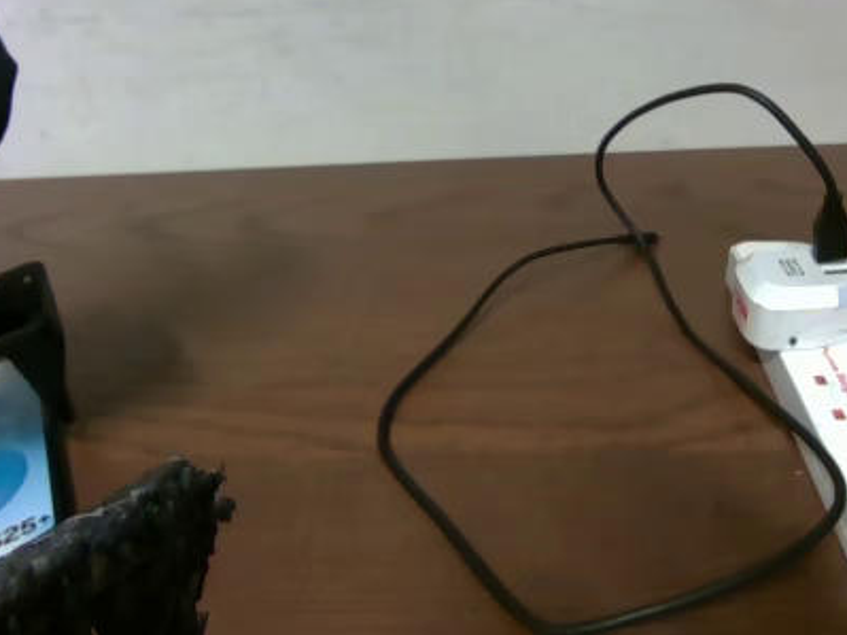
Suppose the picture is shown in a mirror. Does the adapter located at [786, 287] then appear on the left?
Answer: yes
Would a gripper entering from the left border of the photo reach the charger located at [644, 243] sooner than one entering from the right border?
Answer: no
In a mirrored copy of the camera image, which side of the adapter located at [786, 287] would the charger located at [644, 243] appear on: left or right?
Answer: right
